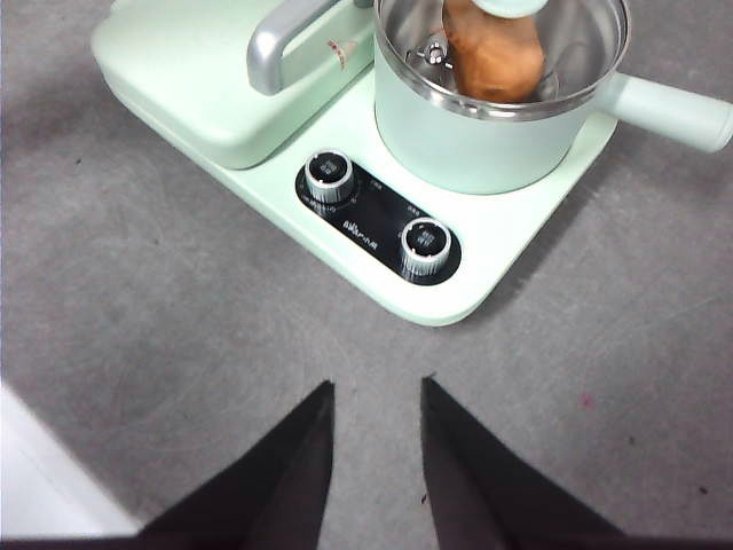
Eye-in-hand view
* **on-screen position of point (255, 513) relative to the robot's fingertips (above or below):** below
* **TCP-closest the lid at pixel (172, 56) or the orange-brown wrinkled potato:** the orange-brown wrinkled potato
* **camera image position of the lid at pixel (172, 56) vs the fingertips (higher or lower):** higher
